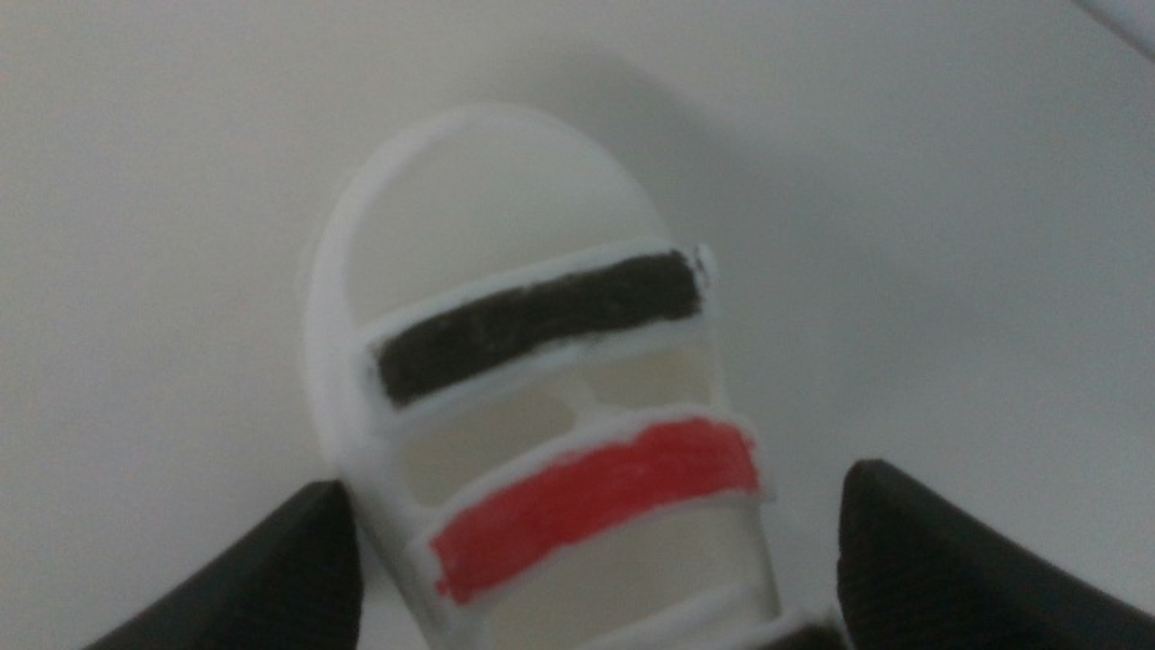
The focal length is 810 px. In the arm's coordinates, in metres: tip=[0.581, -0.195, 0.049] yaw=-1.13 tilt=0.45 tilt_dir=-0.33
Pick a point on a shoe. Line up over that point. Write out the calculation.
Shoe: at (542, 416)
Going straight down, the gripper lands at: (612, 525)
Offset right in the picture ≈ -0.014 m
Offset up in the picture ≈ 0.020 m
Picture right, in the arm's axes = (cos(yaw), sin(yaw)) = (cos(-1.13), sin(-1.13)) = (0.427, -0.904)
Picture up, in the arm's axes = (-sin(yaw), cos(yaw)) = (0.904, 0.427)
Move = offset right × picture right + offset up × picture up = -0.014 × (0.427, -0.904) + 0.020 × (0.904, 0.427) = (0.012, 0.021) m
New position = tip + move = (0.581, -0.195) + (0.012, 0.021) = (0.593, -0.174) m
Distance to move = √(0.012² + 0.021²) = 0.024 m
Already lined up (within 0.02 m)? 0.024 ≥ 0.02, so no
